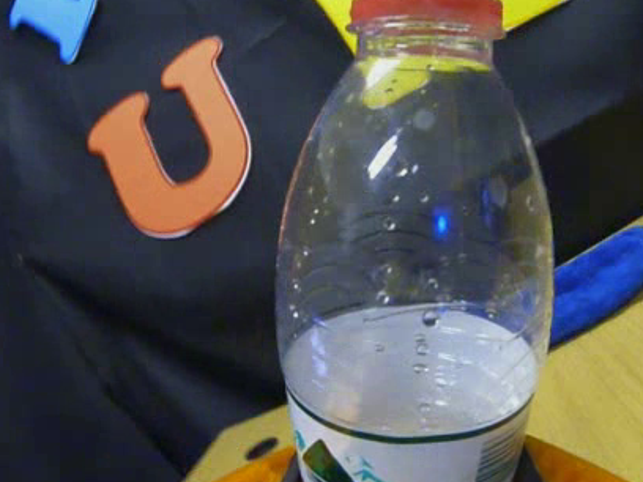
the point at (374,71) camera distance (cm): 9.1
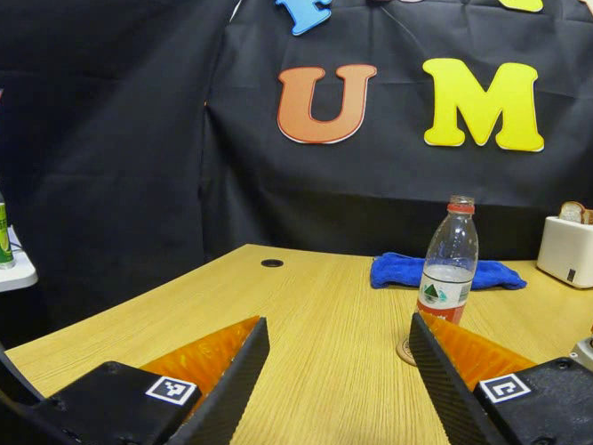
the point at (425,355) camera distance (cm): 10.9
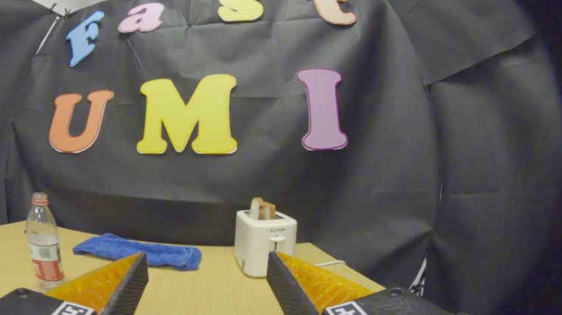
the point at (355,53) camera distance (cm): 79.1
